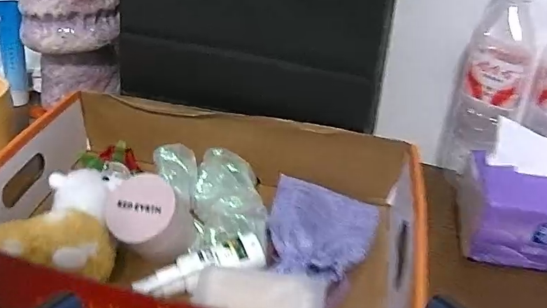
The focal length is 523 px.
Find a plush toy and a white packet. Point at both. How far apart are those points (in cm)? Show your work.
Plush toy: at (59, 230), depth ≈ 33.7 cm
White packet: at (262, 292), depth ≈ 31.9 cm
Offset across the image ≈ 14.1 cm
Depth offset = 33.7 - 31.9 = 1.8 cm
Distance = sqrt(offset across the image^2 + depth offset^2) = sqrt(14.1^2 + 1.8^2) = 14.2 cm
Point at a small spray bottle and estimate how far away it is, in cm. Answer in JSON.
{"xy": [199, 264], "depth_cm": 35.6}
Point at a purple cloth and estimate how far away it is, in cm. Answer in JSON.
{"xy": [318, 230], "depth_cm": 42.0}
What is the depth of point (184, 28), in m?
0.46
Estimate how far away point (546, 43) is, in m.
0.45
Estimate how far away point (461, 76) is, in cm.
51.0
